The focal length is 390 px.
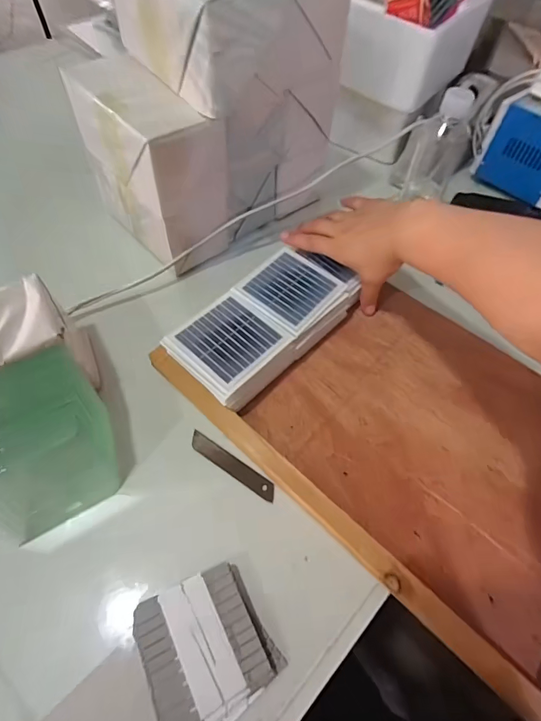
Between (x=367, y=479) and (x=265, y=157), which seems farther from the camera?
(x=265, y=157)

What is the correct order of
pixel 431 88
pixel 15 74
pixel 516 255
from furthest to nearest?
pixel 15 74 → pixel 431 88 → pixel 516 255

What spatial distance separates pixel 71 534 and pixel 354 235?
0.411 metres

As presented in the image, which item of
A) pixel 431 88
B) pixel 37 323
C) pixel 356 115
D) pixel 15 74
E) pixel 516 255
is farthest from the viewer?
pixel 15 74

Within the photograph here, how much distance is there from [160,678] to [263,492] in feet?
0.519

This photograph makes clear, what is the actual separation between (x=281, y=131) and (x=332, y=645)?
0.536 m

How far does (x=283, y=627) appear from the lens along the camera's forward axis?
0.326 metres

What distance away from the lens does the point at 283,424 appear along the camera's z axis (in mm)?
414

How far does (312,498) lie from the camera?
14.26 inches

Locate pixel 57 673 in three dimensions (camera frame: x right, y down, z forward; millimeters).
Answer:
(-165, 243, 304)

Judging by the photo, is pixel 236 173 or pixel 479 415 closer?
pixel 479 415

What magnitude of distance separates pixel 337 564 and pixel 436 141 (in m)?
0.575

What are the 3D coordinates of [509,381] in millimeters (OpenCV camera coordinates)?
(263, 23, 432)

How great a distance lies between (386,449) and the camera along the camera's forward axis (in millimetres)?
401

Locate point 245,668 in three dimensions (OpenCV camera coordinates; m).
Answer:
(-0.019, 0.229, 0.291)

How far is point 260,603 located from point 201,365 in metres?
0.218

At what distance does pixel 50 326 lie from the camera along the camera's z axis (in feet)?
1.158

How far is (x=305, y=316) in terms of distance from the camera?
1.395 feet

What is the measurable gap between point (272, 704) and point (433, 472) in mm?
237

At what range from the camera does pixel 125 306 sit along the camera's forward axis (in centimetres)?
48.4

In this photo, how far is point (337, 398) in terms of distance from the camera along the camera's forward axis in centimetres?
42.8

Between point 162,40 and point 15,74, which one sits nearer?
point 162,40

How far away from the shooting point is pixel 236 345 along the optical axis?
40.2cm
